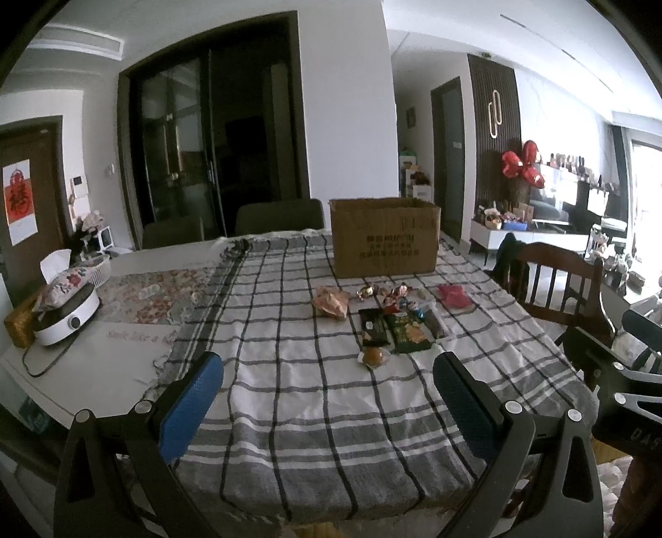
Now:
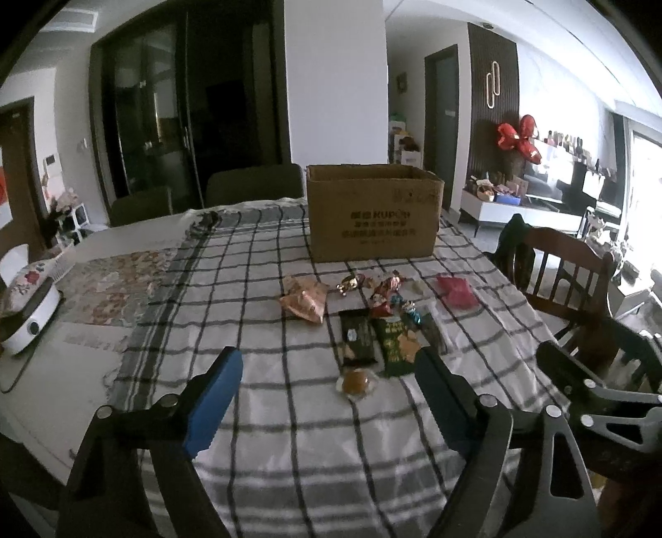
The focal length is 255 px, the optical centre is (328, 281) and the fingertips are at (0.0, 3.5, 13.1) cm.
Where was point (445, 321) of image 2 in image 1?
[444, 316]
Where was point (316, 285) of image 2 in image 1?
[340, 292]
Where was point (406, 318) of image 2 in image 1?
[411, 314]
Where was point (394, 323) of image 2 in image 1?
[402, 317]
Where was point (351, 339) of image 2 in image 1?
[369, 328]
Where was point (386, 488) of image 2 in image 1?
[399, 430]
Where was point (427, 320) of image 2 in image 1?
[428, 315]
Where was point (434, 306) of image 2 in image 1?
[434, 305]
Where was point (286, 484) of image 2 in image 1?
[319, 428]
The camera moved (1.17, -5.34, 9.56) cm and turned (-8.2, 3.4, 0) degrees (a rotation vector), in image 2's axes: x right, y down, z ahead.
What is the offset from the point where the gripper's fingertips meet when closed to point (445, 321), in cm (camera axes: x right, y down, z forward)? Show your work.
Same point in image 1: (444, 316)
Lens distortion: small
Corrected for the turn = (444, 316) rotated by (8.2, -3.4, 0) degrees = (425, 279)
Shift in y = 279 - 321 = -42 px
Pixels from centre = 279 - 281 = -2 px
Depth = (focal length * move down - pixels from centre * move ahead) / shift = (255 * (-5.34) - (-2) * 9.56) / (-42) = (-1361.7 - (-19.12)) / (-42) = -1342.58 / (-42) = 32.0 cm
Right of the camera: about 16.1 cm
Down from the camera: about 5.4 cm
From the fingertips = (right, down, depth) - fingertips = (16.1, 5.4, 32.0) - (0.0, 3.5, 13.1) = (16.1, 1.9, 18.9) cm
Would closing now pinch that exact spot? no
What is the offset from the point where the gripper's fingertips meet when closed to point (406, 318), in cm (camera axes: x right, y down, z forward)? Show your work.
Same point in image 1: (411, 314)
Lens distortion: small
Corrected for the turn = (411, 314) rotated by (8.2, -3.4, 0) degrees = (394, 277)
Shift in y = 277 - 318 = -41 px
Pixels from centre = 277 - 281 = -4 px
Depth = (focal length * move down - pixels from centre * move ahead) / shift = (255 * (-5.34) - (-4) * 9.56) / (-41) = (-1361.7 - (-38.24)) / (-41) = -1323.46 / (-41) = 32.3 cm
Right of the camera: about 10.3 cm
Down from the camera: about 4.9 cm
From the fingertips = (right, down, depth) - fingertips = (10.3, 4.9, 32.3) - (0.0, 3.5, 13.1) = (10.3, 1.4, 19.2) cm
Would closing now pinch that exact spot? no
